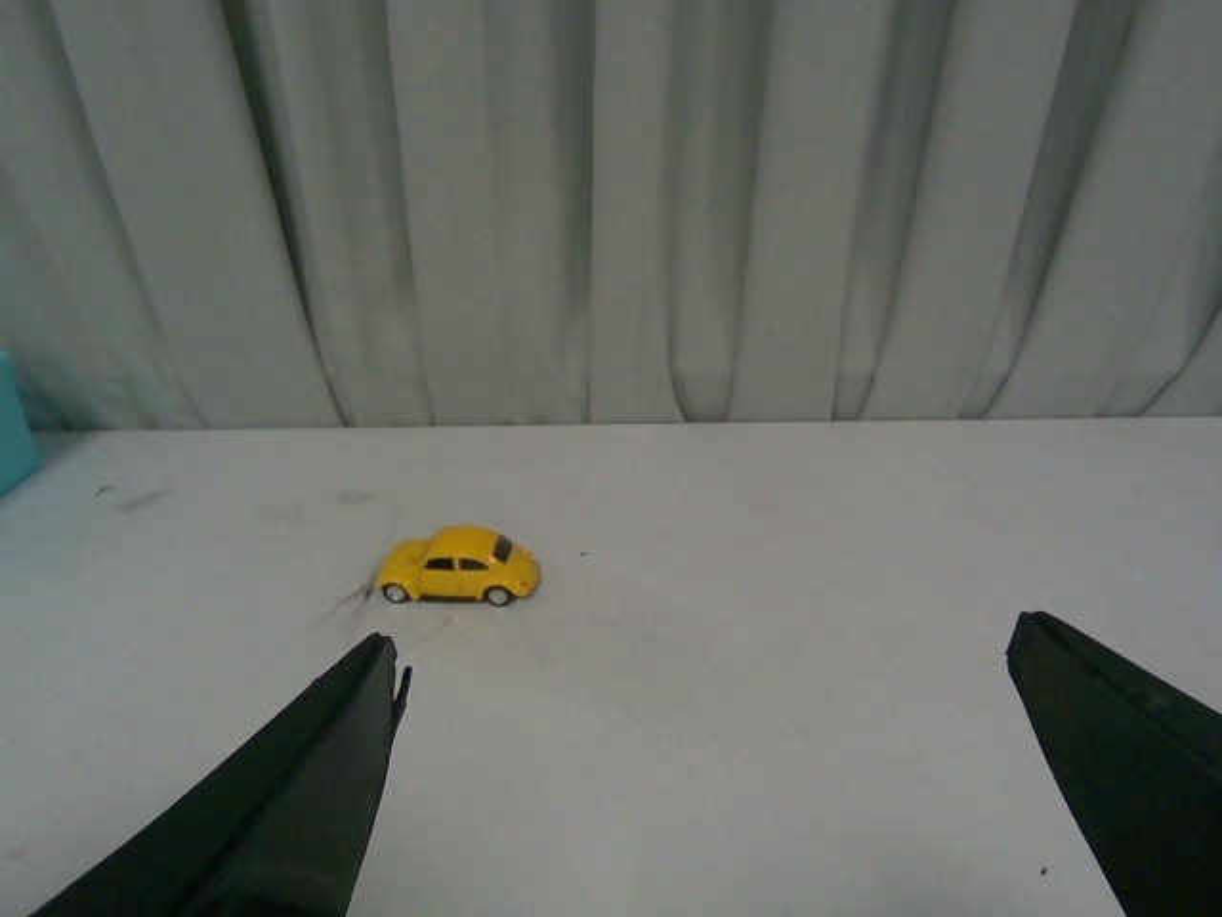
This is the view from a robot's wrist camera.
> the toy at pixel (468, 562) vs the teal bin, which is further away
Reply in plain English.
the teal bin
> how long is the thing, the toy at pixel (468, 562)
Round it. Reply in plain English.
10 cm end to end.
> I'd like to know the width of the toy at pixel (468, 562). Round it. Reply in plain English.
It's about 5 cm across.
